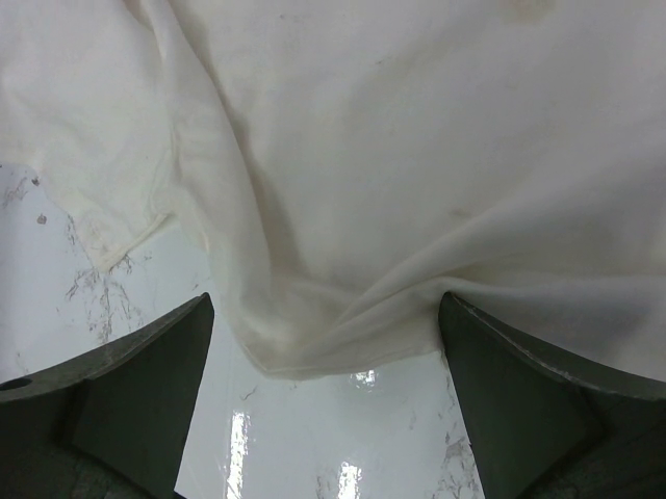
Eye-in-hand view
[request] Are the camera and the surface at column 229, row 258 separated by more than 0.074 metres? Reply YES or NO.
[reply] YES
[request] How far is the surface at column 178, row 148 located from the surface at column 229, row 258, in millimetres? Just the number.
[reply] 59
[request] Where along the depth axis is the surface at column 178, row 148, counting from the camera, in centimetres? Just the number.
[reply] 18.9
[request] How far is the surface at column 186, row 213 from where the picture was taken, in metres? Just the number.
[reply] 0.195
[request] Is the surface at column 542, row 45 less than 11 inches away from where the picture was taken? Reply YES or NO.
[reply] YES
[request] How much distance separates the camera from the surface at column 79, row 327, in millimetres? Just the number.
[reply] 262
